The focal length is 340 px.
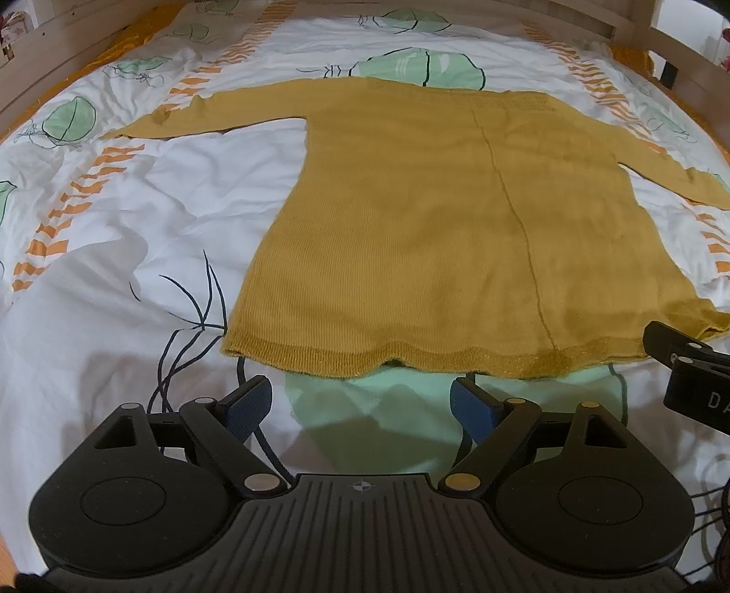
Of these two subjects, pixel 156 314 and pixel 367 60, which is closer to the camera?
pixel 156 314

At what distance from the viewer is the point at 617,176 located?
29.8cm

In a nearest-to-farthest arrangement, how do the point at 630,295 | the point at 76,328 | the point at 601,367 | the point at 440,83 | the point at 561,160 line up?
the point at 76,328 < the point at 601,367 < the point at 630,295 < the point at 561,160 < the point at 440,83

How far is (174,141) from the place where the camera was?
357mm

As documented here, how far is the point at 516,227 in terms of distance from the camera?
0.250m

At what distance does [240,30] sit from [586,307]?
1038mm

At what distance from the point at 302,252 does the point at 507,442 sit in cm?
19.6

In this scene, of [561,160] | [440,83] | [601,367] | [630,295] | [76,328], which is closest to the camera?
[76,328]

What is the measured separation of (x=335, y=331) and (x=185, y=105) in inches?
19.12

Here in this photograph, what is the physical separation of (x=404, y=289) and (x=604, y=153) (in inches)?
14.42

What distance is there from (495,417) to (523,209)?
0.757 feet

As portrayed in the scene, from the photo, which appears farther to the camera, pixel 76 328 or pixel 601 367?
pixel 601 367

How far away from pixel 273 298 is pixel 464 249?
0.458 ft

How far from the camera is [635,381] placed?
14.8 cm

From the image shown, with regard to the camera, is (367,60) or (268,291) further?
(367,60)

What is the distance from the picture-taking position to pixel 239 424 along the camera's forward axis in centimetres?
9.8

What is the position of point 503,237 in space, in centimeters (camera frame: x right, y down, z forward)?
(11.0, -5.2, 24.5)

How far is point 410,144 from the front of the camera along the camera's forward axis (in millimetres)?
322

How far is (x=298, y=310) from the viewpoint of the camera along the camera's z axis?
0.686 ft

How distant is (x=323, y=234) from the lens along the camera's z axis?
0.817 ft

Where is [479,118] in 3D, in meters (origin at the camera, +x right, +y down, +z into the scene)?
(0.146, -0.231, 0.357)

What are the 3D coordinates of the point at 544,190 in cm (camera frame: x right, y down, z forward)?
(17.6, -11.0, 28.0)

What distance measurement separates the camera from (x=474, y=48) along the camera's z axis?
544 millimetres
